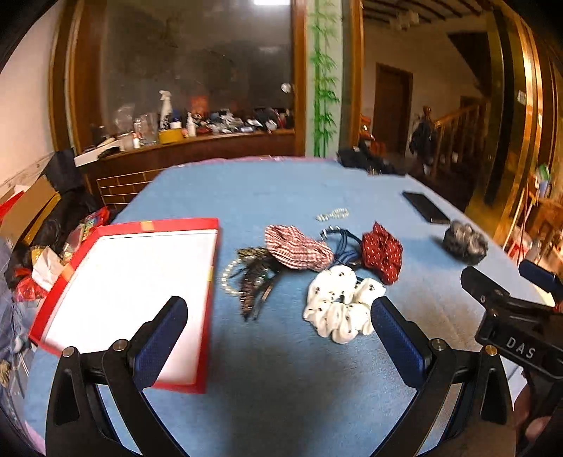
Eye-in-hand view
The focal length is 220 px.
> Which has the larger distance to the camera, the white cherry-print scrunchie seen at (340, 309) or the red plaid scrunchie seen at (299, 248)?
The red plaid scrunchie
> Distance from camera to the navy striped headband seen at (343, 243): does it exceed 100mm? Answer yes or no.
Yes
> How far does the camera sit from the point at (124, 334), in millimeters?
176mm
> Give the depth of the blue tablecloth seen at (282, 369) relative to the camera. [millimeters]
170mm
